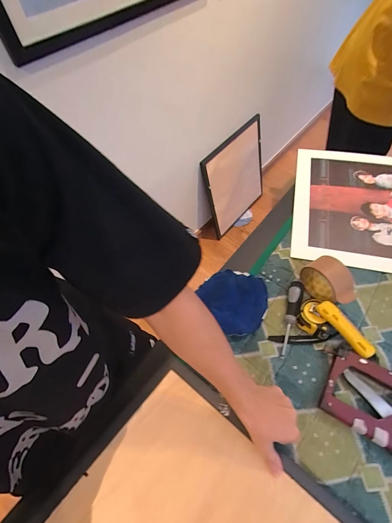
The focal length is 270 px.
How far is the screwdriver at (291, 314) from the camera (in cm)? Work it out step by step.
Opposite edges: (293, 281), (285, 354)
Actual span across the line of sight ≈ 14.8 cm
Apparent span = √((293 − 285)² + (354 − 281)²) = 73 px
Distance = focal length × actual span / apparent span = 270 × 14.8 / 73 = 54.7 cm
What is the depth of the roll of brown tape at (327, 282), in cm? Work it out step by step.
Opposite edges: (299, 279), (353, 279)
Actual span across the line of sight ≈ 11.1 cm
Apparent span = 353 − 299 = 54 px
Distance = focal length × actual span / apparent span = 270 × 11.1 / 54 = 55.5 cm
